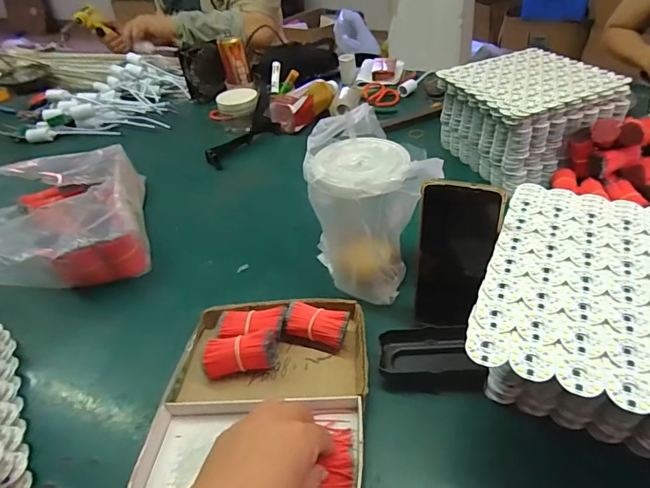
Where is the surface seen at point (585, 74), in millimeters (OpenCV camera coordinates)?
(406, -264, 622)

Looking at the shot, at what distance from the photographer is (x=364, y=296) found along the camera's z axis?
0.504 meters

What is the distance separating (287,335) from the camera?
489 mm

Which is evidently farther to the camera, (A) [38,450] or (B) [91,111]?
(B) [91,111]

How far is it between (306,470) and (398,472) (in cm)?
10.1

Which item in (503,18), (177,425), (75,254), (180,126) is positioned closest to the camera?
(177,425)

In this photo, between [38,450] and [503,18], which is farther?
[503,18]

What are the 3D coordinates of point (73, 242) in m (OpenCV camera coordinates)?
(-0.296, -0.004, 0.563)

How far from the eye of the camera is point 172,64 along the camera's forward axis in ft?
3.879

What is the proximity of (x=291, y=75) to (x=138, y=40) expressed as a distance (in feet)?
1.428

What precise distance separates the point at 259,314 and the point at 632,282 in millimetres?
356

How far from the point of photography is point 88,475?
43.0cm

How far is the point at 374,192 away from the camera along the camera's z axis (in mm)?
429

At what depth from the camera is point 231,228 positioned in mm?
674

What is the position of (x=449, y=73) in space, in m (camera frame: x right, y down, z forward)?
(0.209, -0.284, 0.692)

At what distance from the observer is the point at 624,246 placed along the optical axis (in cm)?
35.7

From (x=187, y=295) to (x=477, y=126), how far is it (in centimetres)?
49.0

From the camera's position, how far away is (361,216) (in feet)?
1.465

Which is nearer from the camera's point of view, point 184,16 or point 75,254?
point 75,254

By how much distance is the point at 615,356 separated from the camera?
28.5cm

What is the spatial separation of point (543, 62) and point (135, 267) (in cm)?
70.1

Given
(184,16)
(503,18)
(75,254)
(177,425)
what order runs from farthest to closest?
(503,18) > (184,16) > (75,254) > (177,425)

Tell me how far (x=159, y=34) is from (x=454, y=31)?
1.190m
